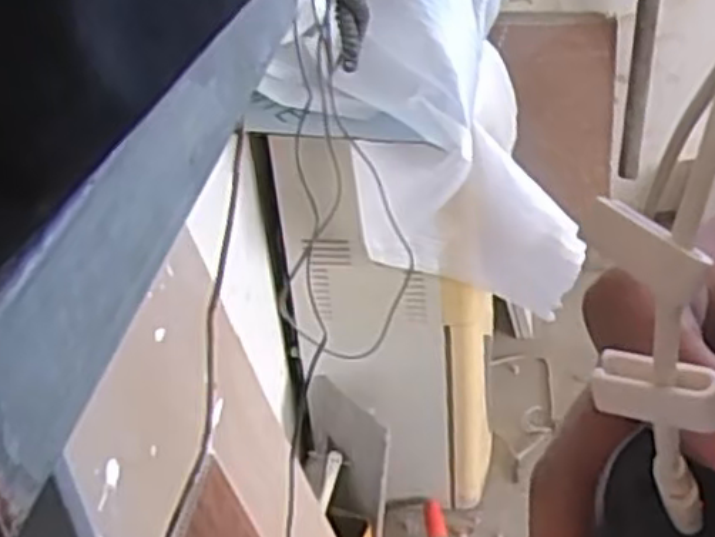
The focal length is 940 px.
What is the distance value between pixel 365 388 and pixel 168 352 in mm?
572

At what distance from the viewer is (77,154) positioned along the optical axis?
233 millimetres

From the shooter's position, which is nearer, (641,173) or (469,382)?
(469,382)

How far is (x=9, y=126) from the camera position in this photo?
0.210 metres

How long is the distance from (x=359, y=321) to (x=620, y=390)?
1276mm

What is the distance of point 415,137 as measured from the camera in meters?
1.146

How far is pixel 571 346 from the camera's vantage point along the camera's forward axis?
1.960 metres

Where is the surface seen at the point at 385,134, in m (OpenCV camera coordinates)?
(0.035, -0.166, 1.164)

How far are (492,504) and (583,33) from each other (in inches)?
40.37

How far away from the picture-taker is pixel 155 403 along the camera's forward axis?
931mm

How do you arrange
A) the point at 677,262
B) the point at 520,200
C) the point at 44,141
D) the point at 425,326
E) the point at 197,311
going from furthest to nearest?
1. the point at 425,326
2. the point at 520,200
3. the point at 197,311
4. the point at 44,141
5. the point at 677,262

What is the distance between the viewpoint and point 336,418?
151.4cm

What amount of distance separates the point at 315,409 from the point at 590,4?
1.107 m

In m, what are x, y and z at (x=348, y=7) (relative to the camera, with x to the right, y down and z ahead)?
(-0.007, -0.212, 0.757)

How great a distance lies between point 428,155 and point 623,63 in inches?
43.70

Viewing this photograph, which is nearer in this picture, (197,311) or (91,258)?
(91,258)

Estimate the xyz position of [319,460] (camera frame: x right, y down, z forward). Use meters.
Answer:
(-0.057, 0.309, 1.570)

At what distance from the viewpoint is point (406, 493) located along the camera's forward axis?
165.6 centimetres

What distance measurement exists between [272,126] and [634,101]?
1.179m

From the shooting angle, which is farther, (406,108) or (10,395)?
(406,108)

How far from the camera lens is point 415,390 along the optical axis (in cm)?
150.8

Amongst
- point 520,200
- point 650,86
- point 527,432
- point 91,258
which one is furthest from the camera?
point 650,86

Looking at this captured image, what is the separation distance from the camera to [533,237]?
4.343 ft
